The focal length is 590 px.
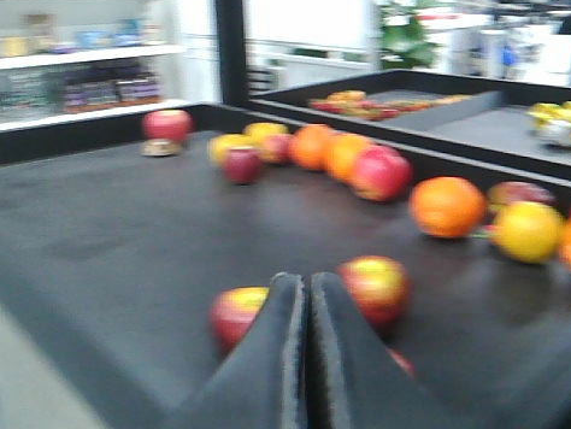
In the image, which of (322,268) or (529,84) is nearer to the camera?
(322,268)

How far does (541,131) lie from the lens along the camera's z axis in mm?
1404

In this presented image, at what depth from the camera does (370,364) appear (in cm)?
8.4

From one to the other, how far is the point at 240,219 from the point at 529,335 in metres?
0.474

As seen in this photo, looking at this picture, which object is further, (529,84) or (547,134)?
(529,84)

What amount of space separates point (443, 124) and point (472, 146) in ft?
1.479

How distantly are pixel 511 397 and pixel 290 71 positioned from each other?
2.004 metres

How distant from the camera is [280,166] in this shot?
4.012 feet

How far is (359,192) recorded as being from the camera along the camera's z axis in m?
0.994

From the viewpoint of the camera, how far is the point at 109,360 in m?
0.483

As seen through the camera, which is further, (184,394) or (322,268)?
(322,268)

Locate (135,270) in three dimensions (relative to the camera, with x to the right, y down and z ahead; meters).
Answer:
(-0.195, 0.072, 0.791)

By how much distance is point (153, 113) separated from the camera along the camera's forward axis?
4.341 feet

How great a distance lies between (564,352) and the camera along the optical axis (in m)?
0.481

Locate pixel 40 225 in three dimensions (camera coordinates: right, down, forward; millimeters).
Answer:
(-377, 17, 941)

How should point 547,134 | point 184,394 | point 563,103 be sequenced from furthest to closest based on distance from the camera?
point 563,103
point 547,134
point 184,394

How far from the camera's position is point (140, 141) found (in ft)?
4.737

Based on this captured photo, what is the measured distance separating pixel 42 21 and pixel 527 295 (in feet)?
9.593

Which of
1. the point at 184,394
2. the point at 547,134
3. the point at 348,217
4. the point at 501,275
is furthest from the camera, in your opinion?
the point at 547,134

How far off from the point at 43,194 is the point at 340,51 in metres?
1.287

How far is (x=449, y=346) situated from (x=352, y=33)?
5.158 feet

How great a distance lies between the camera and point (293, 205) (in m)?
1.008

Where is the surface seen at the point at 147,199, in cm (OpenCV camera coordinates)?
(-24.0, -2.6, 104.6)
